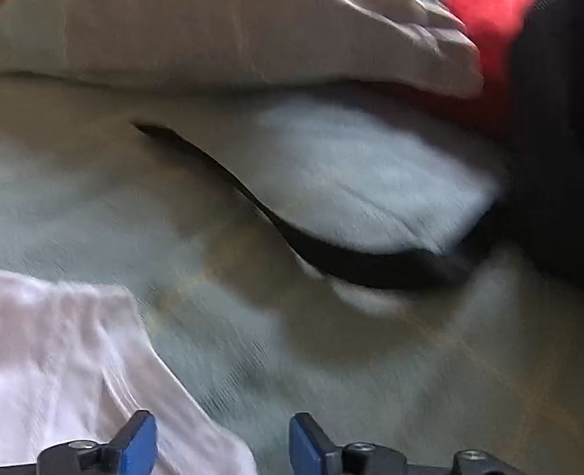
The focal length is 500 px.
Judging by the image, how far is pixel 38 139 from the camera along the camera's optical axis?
30.1cm

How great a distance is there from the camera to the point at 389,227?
26.6 cm

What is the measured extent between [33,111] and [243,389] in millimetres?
276

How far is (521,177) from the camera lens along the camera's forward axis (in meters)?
0.257

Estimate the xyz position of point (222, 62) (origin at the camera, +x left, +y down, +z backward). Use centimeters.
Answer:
(4.4, -11.9, -32.6)

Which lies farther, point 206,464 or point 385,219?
point 385,219

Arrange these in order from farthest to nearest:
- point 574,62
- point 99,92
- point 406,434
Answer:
point 99,92, point 574,62, point 406,434

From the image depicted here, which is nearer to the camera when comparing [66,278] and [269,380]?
[269,380]

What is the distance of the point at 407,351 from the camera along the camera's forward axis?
20.4 cm

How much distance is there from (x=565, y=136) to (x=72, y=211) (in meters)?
0.245

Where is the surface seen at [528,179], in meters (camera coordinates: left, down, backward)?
(-0.126, -0.034, -0.247)

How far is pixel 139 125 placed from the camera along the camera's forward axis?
0.313 metres

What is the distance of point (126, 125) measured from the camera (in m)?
0.320

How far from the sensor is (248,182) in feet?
0.907

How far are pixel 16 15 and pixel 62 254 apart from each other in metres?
0.294

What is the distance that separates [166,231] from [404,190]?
0.467 ft

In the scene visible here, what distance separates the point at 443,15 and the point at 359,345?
0.216 meters

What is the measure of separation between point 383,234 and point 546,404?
0.118 m

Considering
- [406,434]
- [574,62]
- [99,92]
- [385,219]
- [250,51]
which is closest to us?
[406,434]

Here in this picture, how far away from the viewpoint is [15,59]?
37.5 cm

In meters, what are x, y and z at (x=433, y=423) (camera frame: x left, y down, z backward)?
(-0.056, 0.069, -0.178)

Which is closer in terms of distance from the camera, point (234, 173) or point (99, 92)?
point (234, 173)

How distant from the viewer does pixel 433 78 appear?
281 mm
